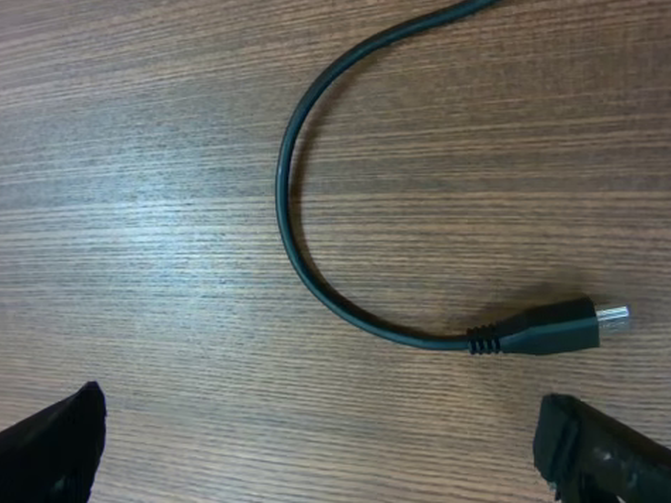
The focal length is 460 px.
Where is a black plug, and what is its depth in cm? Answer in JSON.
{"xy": [553, 328], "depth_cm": 15.2}
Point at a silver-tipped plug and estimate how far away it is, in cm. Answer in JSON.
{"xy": [612, 314], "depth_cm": 16.0}
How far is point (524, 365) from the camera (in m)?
0.170
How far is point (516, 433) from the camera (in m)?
0.170
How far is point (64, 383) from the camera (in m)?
0.233
